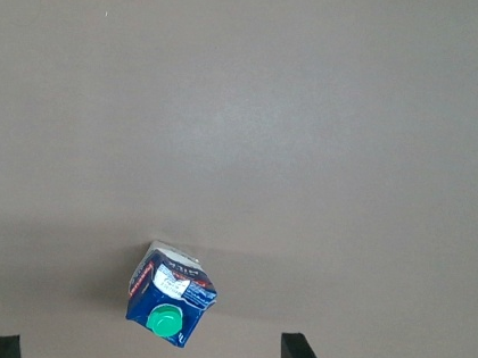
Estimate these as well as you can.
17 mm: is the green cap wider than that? Yep.
